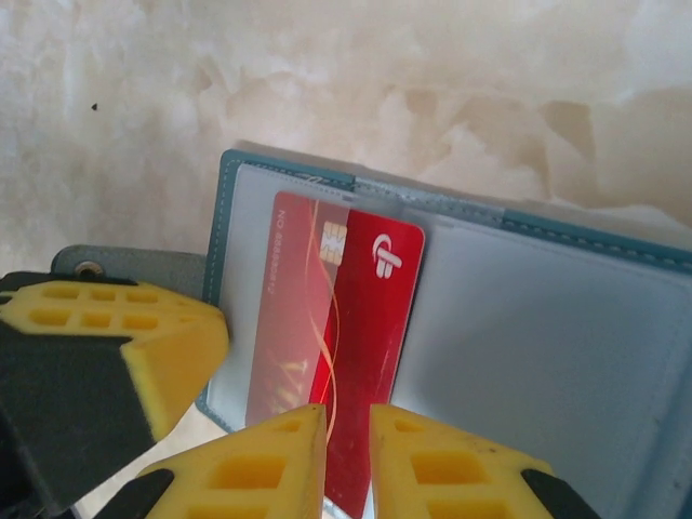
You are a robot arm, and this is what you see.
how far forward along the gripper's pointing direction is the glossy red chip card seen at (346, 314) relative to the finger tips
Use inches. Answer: Estimated 1.3in.
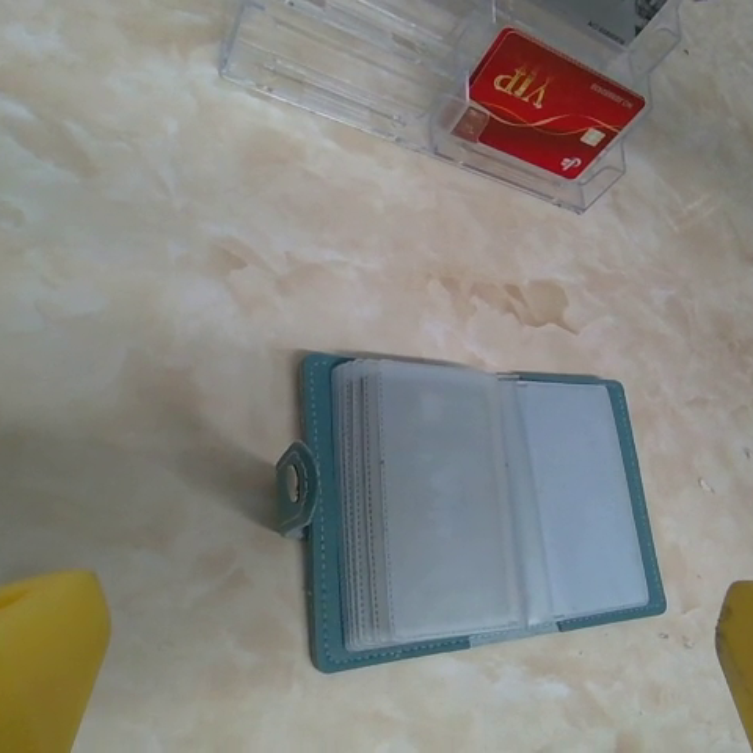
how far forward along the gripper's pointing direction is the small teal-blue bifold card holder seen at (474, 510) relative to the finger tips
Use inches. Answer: Estimated 4.4in.
